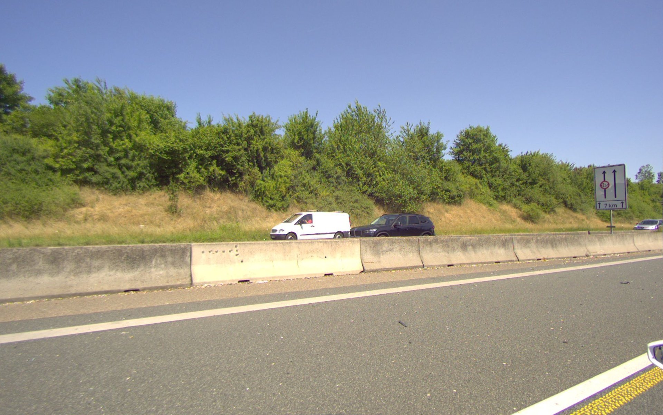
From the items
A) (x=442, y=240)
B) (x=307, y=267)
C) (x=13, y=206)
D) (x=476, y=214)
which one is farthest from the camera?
(x=476, y=214)

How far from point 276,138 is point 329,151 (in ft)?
25.2

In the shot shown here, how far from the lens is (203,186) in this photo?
31008mm

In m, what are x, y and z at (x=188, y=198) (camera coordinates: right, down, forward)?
(-12.48, -0.94, 29.03)

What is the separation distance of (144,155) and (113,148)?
7.89ft

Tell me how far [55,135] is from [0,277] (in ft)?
101

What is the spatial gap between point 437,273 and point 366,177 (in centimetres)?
3217

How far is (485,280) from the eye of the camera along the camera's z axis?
24.7 ft

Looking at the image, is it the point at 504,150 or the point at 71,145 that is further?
the point at 504,150

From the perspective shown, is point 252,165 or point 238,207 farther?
point 252,165

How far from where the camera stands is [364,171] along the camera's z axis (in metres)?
40.6

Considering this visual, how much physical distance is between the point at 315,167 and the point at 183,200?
14624 mm

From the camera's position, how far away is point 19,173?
22770 millimetres

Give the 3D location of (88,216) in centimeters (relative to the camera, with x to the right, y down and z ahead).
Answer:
(-1682, 44, 2327)

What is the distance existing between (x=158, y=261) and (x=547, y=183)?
68360 mm

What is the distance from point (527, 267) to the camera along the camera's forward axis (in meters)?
9.46

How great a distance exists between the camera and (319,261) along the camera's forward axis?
26.5ft

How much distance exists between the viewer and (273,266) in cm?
748

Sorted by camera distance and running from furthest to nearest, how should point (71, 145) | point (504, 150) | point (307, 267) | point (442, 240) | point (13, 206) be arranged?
point (504, 150)
point (71, 145)
point (13, 206)
point (442, 240)
point (307, 267)

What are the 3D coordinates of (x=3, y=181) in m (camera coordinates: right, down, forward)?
(-21.43, -1.79, 22.06)

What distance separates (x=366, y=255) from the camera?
8771mm

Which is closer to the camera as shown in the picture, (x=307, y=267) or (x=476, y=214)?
(x=307, y=267)

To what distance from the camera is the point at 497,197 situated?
5590cm
